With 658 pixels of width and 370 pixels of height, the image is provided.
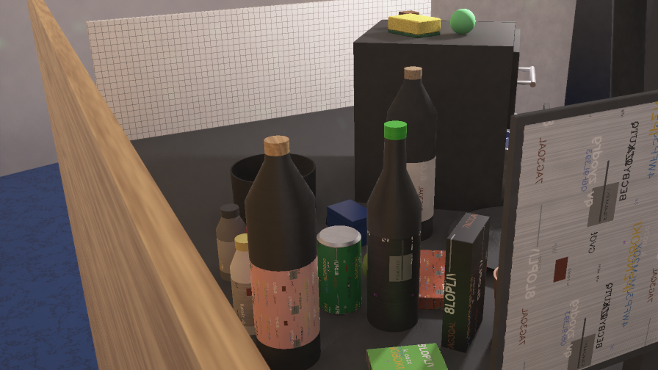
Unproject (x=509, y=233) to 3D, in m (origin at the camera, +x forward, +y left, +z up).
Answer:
(0.604, -0.165, -0.045)

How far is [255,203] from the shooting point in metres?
0.790

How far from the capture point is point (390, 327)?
94.6 centimetres

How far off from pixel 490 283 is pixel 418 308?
0.468 ft

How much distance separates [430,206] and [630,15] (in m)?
0.542

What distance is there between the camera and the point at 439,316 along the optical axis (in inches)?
38.63

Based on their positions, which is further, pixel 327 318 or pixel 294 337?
pixel 327 318

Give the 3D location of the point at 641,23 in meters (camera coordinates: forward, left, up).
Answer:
(1.266, -0.601, 0.310)

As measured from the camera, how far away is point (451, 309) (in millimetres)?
884

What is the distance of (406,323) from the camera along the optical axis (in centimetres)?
94.7

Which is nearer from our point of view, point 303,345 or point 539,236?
point 539,236

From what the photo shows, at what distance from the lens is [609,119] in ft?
1.990

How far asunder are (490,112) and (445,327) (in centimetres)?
48.9

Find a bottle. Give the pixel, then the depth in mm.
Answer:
(393, 239), 891 mm

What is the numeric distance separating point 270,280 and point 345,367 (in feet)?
0.551

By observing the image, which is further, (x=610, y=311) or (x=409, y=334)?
(x=409, y=334)

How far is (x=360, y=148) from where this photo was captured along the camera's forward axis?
132.7cm

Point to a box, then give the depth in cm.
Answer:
(465,281), 85.9 cm

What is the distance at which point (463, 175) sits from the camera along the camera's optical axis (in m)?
1.291

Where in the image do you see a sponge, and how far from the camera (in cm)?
(414, 26), 127.0 cm

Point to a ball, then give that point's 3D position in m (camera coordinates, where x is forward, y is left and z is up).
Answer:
[463,21], at (1.271, -0.259, 0.315)
